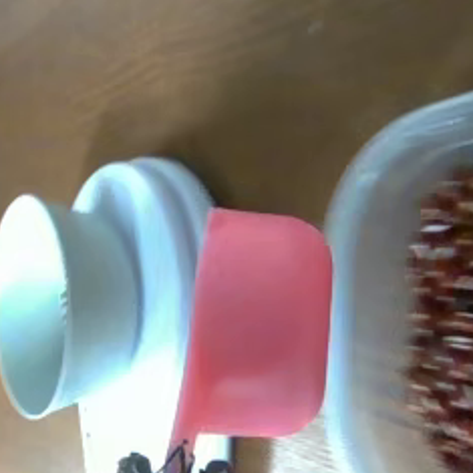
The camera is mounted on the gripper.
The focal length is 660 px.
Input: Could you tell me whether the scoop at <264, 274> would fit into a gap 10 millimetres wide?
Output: no
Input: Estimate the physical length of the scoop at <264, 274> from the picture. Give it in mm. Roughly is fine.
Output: about 41 millimetres
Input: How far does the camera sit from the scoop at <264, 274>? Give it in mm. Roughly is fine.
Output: about 118 millimetres
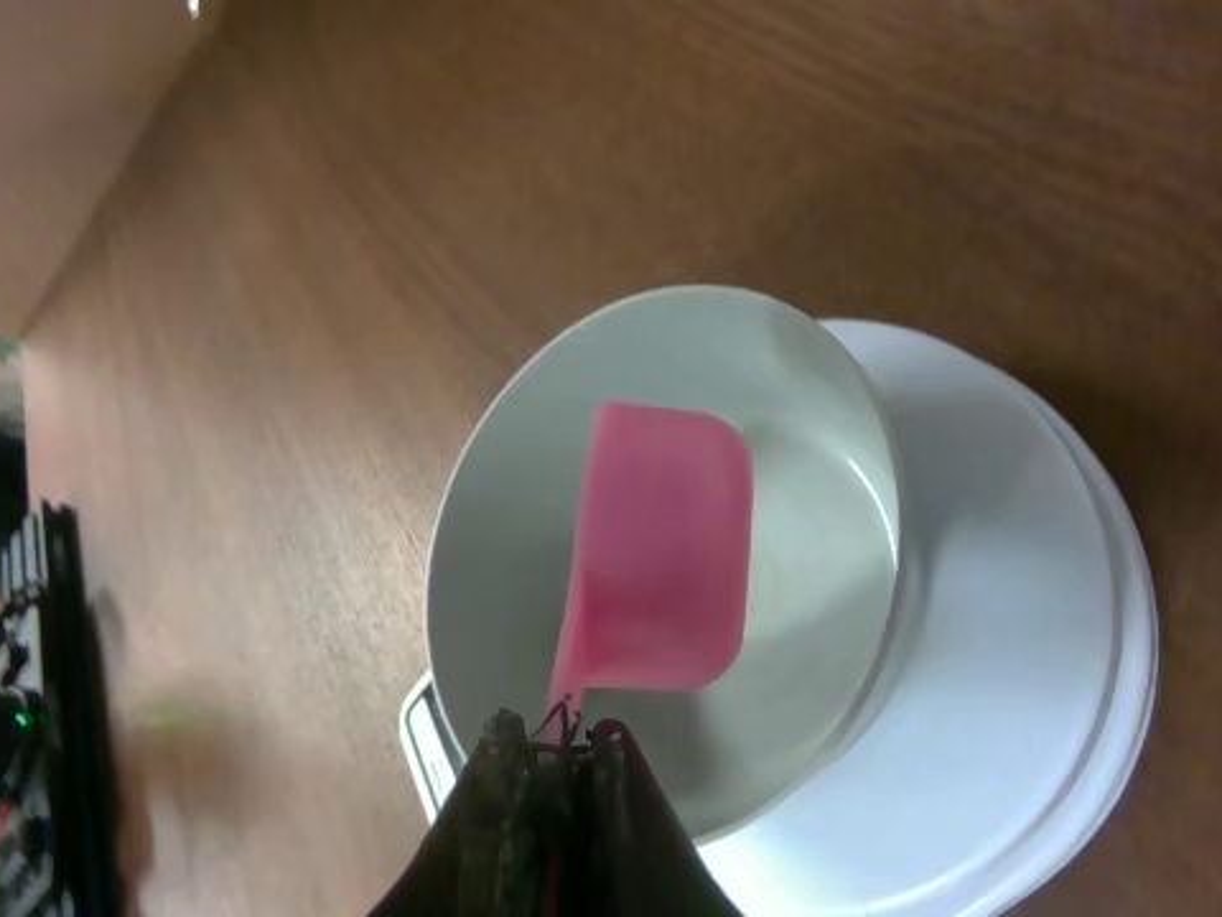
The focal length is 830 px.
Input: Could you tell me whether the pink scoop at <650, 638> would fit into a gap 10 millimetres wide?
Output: no
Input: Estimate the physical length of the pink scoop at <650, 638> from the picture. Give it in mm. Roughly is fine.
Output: about 47 millimetres
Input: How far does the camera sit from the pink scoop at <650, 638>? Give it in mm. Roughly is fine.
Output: about 133 millimetres
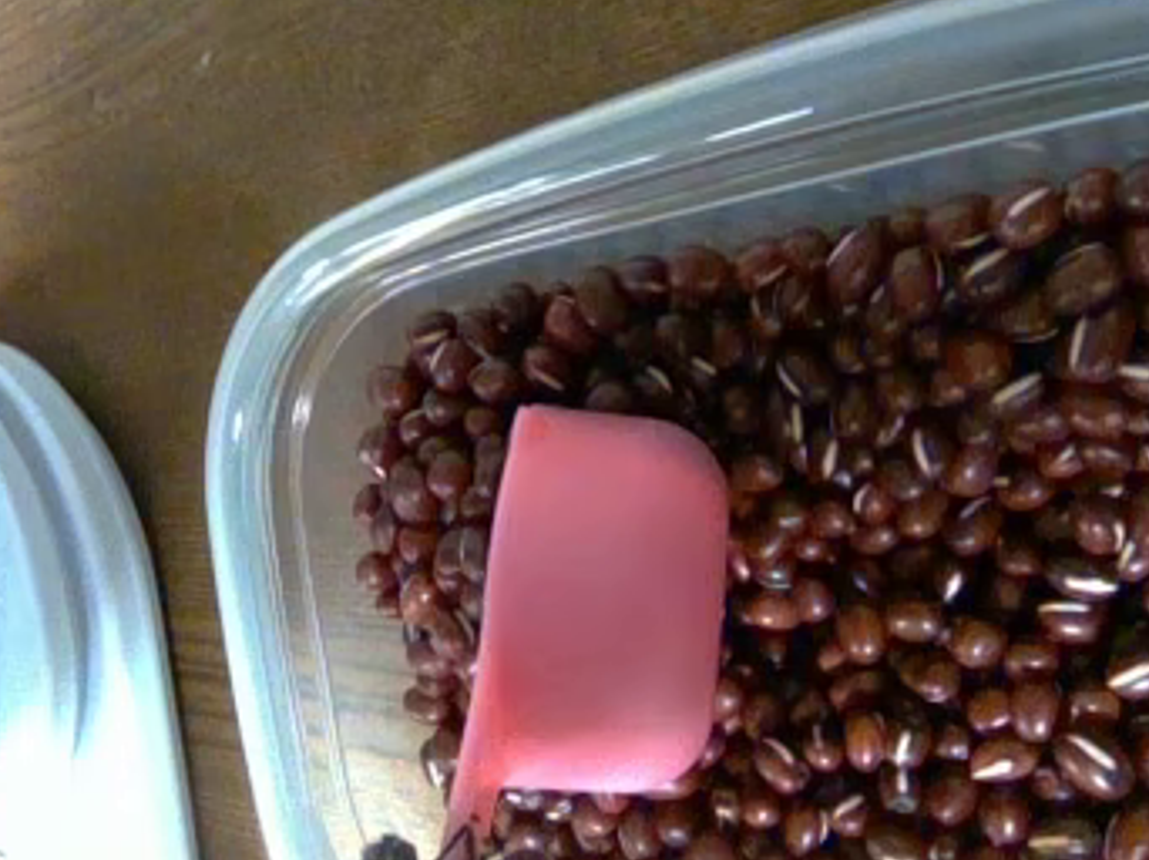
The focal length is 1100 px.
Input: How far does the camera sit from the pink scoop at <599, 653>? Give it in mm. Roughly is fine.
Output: about 116 millimetres
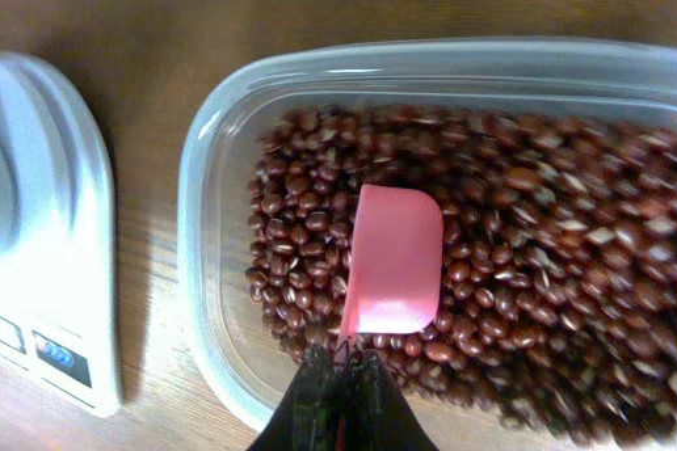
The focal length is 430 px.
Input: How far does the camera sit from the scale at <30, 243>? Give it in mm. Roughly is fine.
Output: about 243 millimetres
